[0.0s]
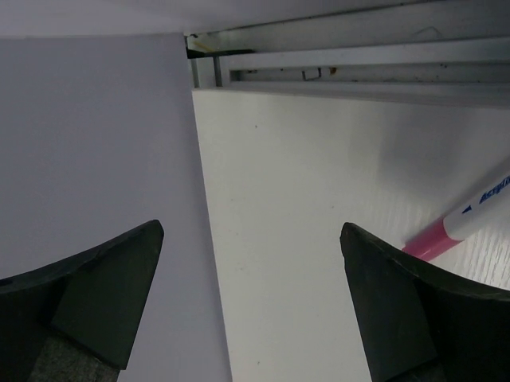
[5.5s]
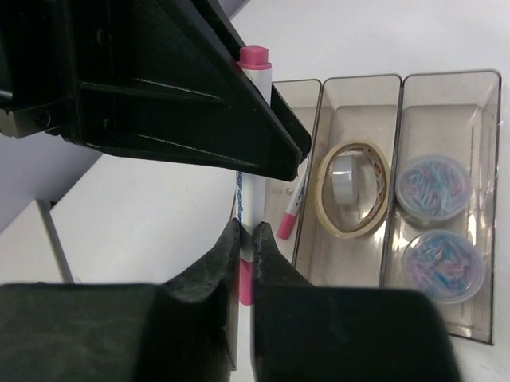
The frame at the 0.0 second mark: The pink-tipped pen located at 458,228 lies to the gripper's right.
